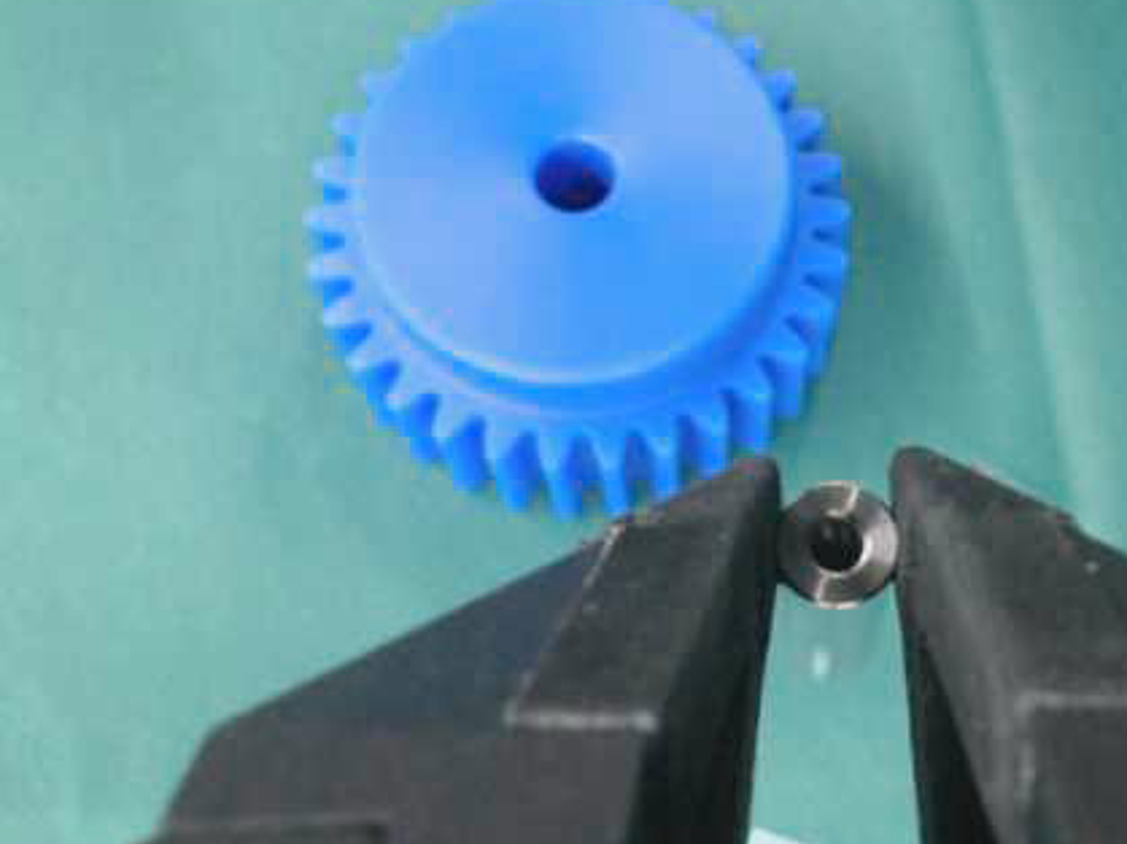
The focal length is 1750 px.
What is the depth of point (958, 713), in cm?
12.1
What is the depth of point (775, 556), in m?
0.150
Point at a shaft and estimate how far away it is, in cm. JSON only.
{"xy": [842, 546], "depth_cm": 16.0}
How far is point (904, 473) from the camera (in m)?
0.147
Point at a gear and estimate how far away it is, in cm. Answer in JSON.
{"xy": [578, 233], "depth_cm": 28.0}
